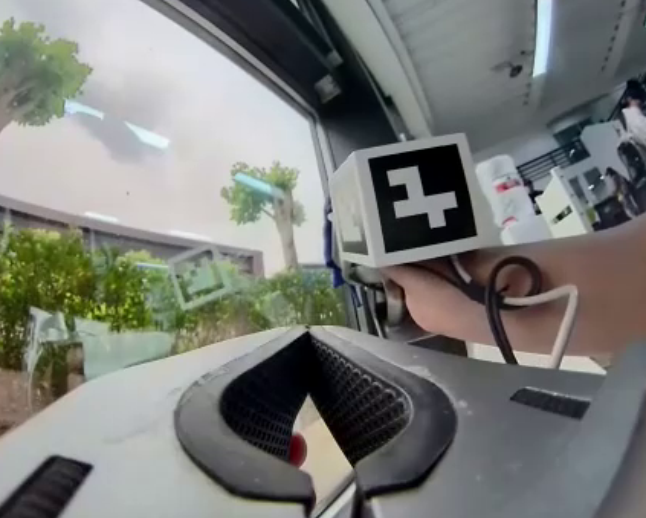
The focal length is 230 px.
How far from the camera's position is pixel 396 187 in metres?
0.109

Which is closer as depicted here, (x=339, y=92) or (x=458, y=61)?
(x=339, y=92)

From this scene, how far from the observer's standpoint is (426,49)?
181.5 centimetres

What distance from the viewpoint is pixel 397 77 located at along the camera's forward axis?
6.183ft

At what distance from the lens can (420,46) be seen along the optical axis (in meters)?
1.774

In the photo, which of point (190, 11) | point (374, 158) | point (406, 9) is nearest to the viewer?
point (374, 158)

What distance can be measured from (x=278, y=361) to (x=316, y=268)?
22.4 cm

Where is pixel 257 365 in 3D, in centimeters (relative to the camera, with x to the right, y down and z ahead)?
(-2.3, 3.9, 7.9)

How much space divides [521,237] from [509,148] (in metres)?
3.772

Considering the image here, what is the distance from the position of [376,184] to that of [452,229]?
1.77 inches

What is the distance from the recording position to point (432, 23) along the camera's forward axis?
4.974ft

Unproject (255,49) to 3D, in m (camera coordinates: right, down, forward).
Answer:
(-0.098, -0.309, 0.247)

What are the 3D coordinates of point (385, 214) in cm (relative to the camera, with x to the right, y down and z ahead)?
(3.1, -2.1, 11.2)

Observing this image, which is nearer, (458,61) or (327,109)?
(327,109)

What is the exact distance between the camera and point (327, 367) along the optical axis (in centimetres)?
9.9

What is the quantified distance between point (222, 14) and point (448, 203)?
36.6cm

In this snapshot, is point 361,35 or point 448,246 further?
point 361,35

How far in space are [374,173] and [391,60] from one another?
253.2cm

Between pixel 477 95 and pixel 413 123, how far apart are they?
1.317 m

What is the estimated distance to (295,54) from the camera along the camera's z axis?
0.938 feet

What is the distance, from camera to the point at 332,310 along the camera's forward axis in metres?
0.315

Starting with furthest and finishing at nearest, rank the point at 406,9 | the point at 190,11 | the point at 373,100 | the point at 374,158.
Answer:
1. the point at 406,9
2. the point at 373,100
3. the point at 190,11
4. the point at 374,158

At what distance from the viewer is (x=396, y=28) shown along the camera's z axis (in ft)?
5.058
